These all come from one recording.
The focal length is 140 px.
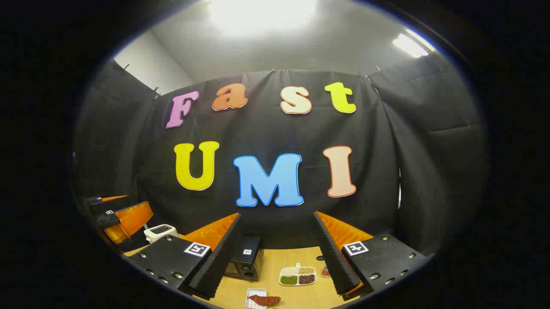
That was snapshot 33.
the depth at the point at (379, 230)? 21.6 inches
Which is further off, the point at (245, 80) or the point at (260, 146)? The point at (245, 80)
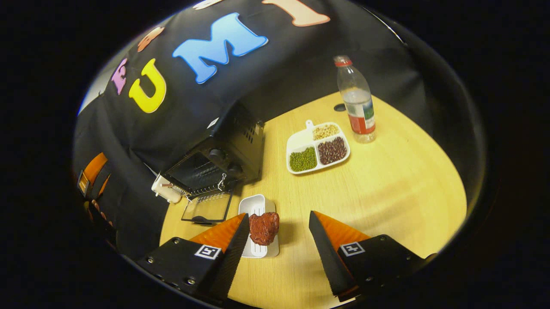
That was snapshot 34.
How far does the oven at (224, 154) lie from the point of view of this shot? 11.5 inches
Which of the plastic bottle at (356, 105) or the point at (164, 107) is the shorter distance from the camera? The plastic bottle at (356, 105)
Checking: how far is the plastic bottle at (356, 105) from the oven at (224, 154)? 11.4 inches
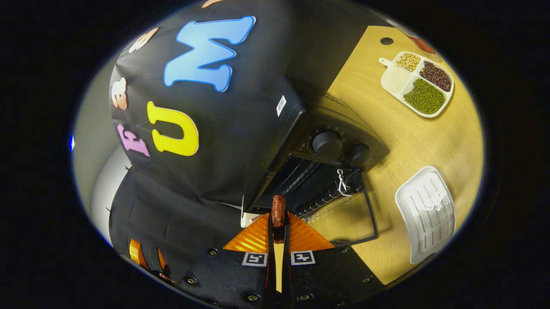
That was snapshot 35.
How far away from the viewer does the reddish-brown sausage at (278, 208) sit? 5.0 inches
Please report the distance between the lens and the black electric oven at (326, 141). 5.7 inches
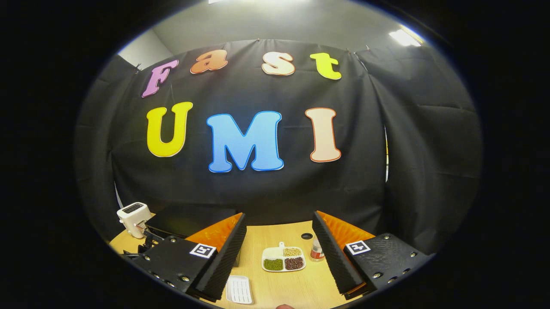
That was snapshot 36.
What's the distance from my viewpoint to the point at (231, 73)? 22.3 inches
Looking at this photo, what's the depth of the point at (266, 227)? 23.1 inches
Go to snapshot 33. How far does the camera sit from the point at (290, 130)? 27.9 inches
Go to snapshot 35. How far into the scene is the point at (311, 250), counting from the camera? 2.8 inches
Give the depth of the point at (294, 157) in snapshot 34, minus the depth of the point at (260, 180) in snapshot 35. 4.0 inches
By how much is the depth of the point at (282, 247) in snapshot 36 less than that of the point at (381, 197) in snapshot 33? 6.9 inches
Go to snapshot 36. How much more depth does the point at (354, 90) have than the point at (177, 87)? 4.6 inches
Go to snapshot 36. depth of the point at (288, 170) 24.1 inches
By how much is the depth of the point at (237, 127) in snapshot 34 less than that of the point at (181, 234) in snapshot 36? 7.7 inches
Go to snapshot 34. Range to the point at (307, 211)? 9.1 inches
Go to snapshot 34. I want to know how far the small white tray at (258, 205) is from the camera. 11.3 inches
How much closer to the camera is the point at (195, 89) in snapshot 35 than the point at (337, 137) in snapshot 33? 12.9 inches
